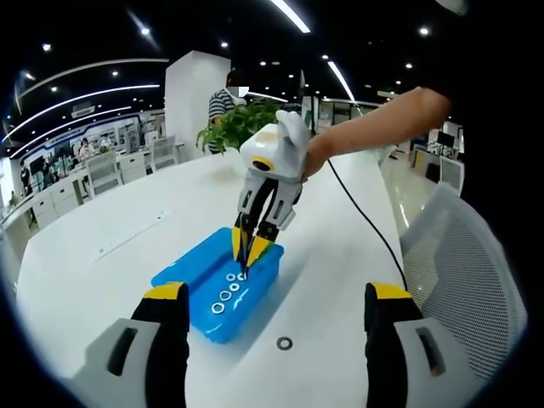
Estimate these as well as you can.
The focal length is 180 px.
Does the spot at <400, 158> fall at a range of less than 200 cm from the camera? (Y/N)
N
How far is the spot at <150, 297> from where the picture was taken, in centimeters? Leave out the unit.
7.0
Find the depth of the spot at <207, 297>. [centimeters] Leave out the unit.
22.7
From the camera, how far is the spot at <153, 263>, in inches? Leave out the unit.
10.8
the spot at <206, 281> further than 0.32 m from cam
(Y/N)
N
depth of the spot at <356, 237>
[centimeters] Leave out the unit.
36.7
